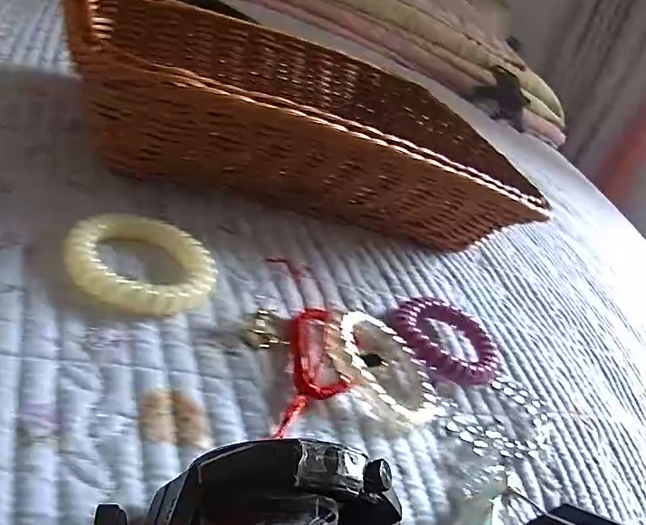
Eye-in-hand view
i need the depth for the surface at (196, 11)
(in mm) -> 348 millimetres
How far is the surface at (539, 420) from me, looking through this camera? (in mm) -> 256 millimetres
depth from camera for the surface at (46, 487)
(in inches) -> 4.4 inches
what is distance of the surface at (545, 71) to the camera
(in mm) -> 2334 millimetres
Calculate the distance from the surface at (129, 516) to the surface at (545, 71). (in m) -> 2.652 metres
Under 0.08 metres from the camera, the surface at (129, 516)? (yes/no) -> no
